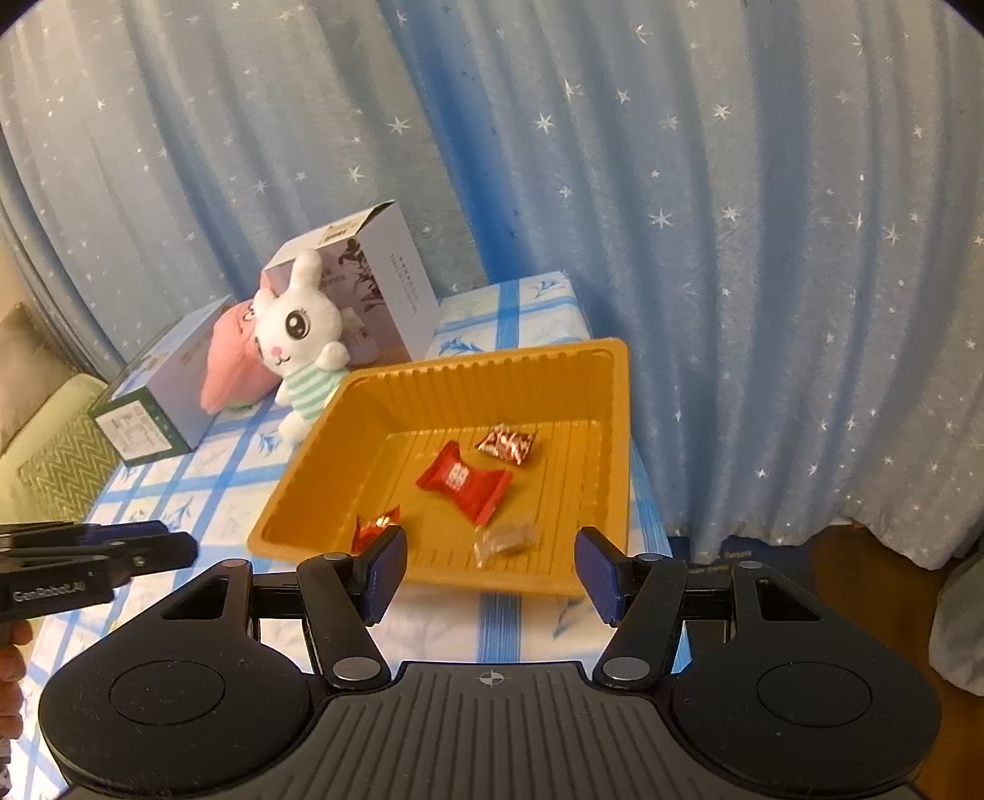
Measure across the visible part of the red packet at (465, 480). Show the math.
Physical span: about 6.2 cm
Opposite edges: (435, 460), (498, 502)
Span in the image = sqrt((498 - 435)^2 + (502 - 460)^2) = 76 px
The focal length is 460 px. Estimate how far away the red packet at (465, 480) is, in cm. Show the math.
Depth = focal length * physical span / span in the image = 460 * 6.2 / 76 = 37.5 cm
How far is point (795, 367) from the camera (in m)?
0.63
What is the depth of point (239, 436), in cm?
56.4
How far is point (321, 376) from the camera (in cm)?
45.4
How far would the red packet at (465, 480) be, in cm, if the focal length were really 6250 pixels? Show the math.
Depth = focal length * physical span / span in the image = 6250 * 6.2 / 76 = 509.9 cm
